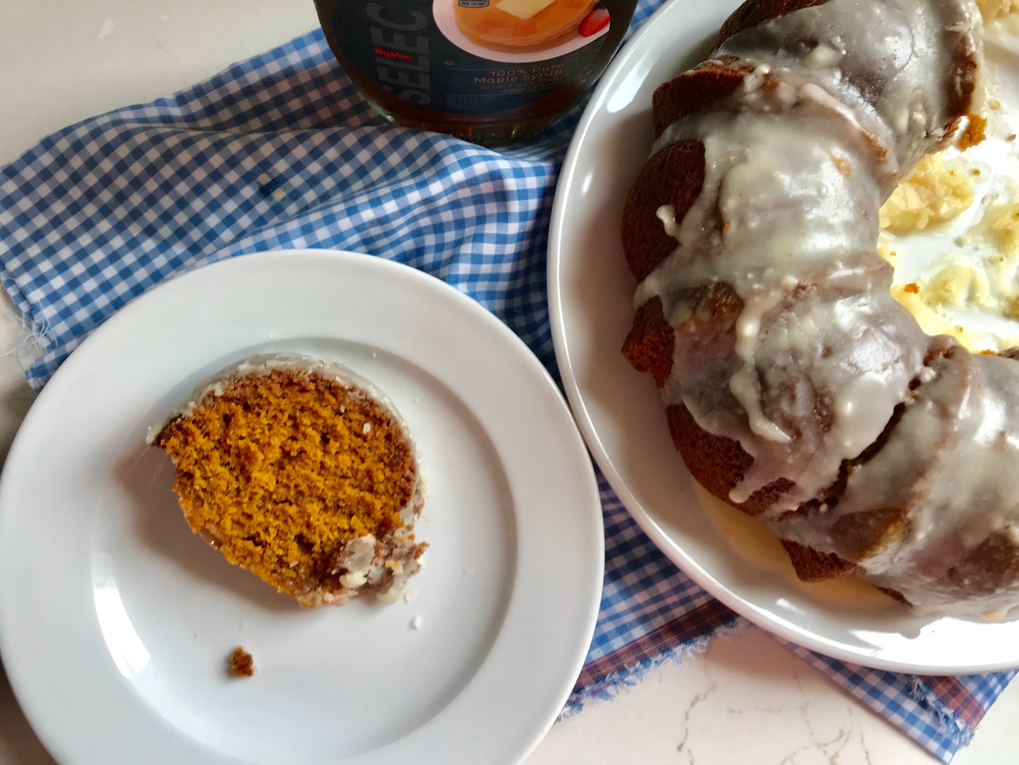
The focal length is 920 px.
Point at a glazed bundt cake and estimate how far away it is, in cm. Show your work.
Location: (300, 479)
Endpoints: (196, 391), (416, 572)
Span in pixels = √((416 - 196)² + (572 - 391)²) = 285 px
Real span ≈ 9.0 cm
Distance = focal length × real span / span in pixels = 920 × 9.0 / 285 = 29.1 cm
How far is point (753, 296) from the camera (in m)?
0.256
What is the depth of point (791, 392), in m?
0.257
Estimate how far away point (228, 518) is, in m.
0.287
